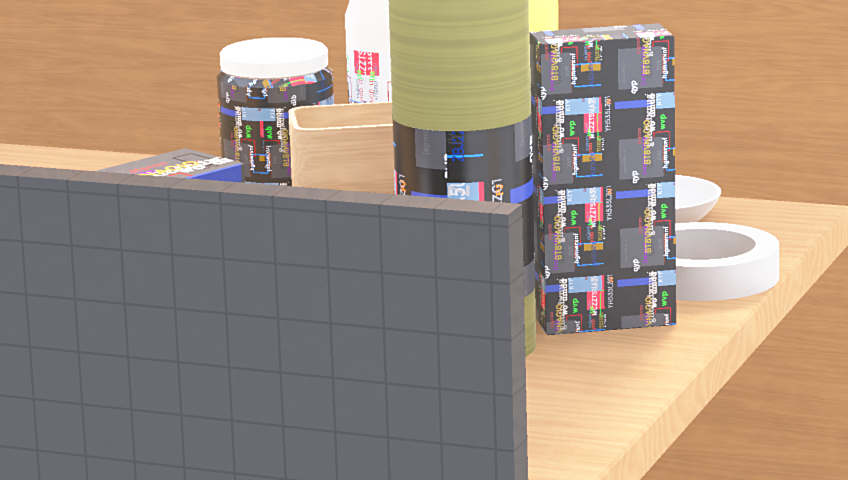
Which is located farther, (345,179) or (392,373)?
(345,179)

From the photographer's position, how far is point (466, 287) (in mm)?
1495

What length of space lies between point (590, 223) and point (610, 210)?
0.051 feet

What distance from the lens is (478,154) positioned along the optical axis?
183.5 cm

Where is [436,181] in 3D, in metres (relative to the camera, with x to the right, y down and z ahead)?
(0.008, -0.036, 1.843)

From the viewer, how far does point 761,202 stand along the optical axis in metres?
2.22

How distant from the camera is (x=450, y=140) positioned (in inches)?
72.14

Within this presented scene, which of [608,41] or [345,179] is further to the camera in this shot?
[345,179]

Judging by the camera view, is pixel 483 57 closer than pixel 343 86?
Yes

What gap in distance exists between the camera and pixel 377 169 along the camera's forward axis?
2132 millimetres

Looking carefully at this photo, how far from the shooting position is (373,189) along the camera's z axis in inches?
84.10

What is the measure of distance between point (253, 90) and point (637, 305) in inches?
17.22

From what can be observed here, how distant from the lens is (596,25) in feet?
8.36

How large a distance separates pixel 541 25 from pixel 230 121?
1.042 feet

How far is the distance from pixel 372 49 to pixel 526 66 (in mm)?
398

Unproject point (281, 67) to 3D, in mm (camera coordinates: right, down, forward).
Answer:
(-108, -131, 2241)

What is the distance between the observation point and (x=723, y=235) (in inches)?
81.52
